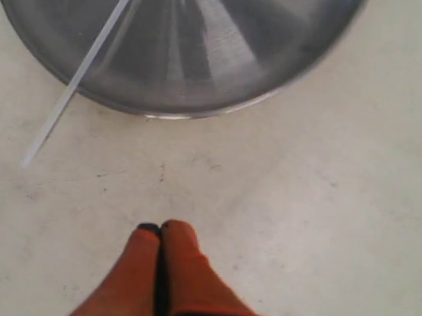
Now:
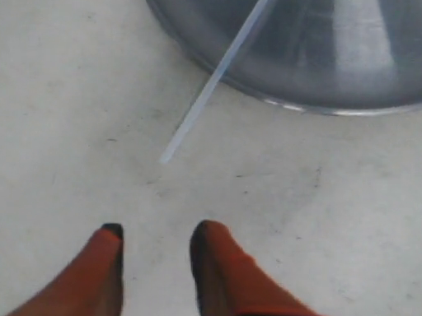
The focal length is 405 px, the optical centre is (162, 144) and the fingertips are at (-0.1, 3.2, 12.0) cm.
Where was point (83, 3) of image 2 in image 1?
out of view
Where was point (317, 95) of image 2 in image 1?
[159, 102]
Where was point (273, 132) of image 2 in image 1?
[126, 136]
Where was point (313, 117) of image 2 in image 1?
[159, 121]
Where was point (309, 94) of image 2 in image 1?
[152, 102]
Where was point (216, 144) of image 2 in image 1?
[78, 149]
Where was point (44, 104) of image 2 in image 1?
out of view
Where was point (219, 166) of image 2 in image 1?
[81, 168]
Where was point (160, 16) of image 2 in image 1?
[22, 35]
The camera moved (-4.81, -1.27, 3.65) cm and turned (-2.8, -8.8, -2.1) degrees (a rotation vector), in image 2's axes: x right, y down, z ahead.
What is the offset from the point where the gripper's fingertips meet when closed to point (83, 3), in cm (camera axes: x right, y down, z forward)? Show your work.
Match in image 1: out of view, so can't triangulate
Depth ≈ 28.4 cm
Right of the camera = (x − centre x) × depth / focal length = (83 − 162) × 28.4 / 405 = -5.5 cm
Down from the camera = (y − centre y) × depth / focal length = (3 − 144) × 28.4 / 405 = -9.9 cm
Offset = (right, down, depth) − fingertips = (-5.5, -9.9, 28.4) − (-0.1, 3.2, 12.0) = (-5.4, -13.1, 16.4) cm
Between the fingers? no
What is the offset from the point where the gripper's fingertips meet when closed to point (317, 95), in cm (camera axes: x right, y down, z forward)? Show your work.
Match in image 1: (159, 102)
Lens distortion: small
Corrected for the turn = (159, 102) rotated by (2.8, 8.8, 2.1) degrees = (224, 82)
Parallax in x = 224 − 317 = -93 px
Pixels from centre = 224 − 162 = 62 px
Depth = (focal length × move right − pixels from centre × move ahead) / parallax = (405 × (-4.81) − 62 × 3.65) / (-93) = (-1948.05 − 226.3) / (-93) = -2174.35 / (-93) = 23.4 cm
Right of the camera = (x − centre x) × depth / focal length = (317 − 162) × 23.4 / 405 = 9.0 cm
Down from the camera = (y − centre y) × depth / focal length = (95 − 144) × 23.4 / 405 = -2.8 cm
Offset = (right, down, depth) − fingertips = (9.0, -2.8, 23.4) − (-0.1, 3.2, 12.0) = (9.1, -6.0, 11.4) cm
Between the fingers? no
